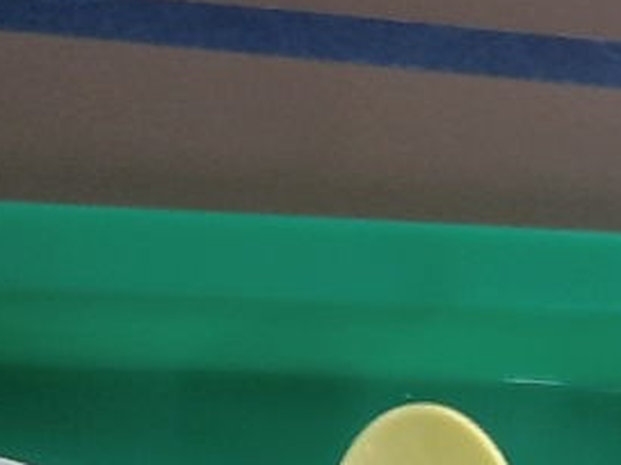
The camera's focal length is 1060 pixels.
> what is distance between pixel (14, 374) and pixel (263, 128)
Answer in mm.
70 mm
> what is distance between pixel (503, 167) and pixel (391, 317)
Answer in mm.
50 mm
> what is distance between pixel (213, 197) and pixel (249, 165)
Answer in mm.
10 mm
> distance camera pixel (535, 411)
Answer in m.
0.206 m
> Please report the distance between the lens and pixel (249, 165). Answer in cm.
21.9 cm
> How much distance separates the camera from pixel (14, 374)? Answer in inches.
8.2 in
